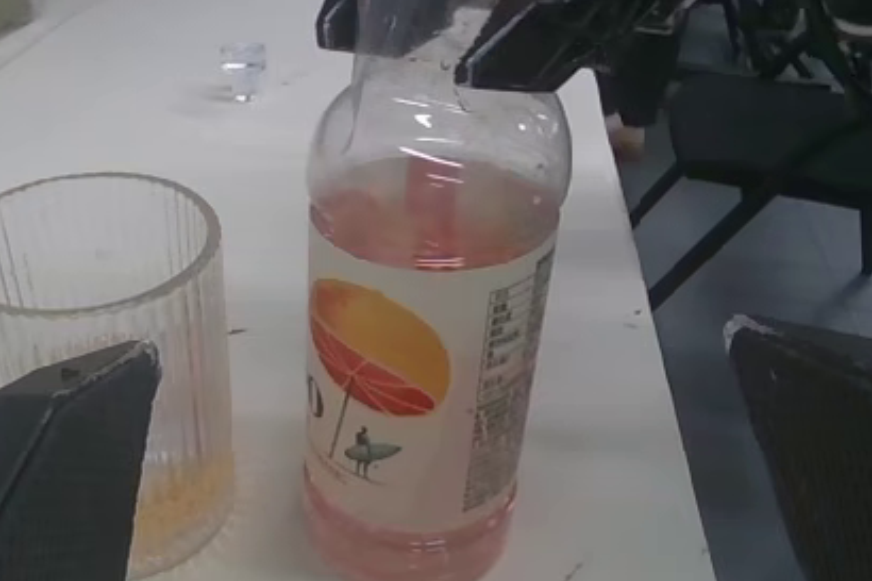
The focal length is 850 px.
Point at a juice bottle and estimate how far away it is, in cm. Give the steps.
Position in the image: (437, 179)
Edge pixels: (311, 164), (559, 203)
Span in pixels = sqrt((559 - 311)**2 + (203 - 164)**2) = 251 px
Physical span ~ 5.4 cm
Distance = focal length * physical span / span in pixels = 850 * 5.4 / 251 = 18.3 cm
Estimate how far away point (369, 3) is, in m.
0.175
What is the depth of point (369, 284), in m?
0.184
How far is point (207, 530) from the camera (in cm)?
24.7
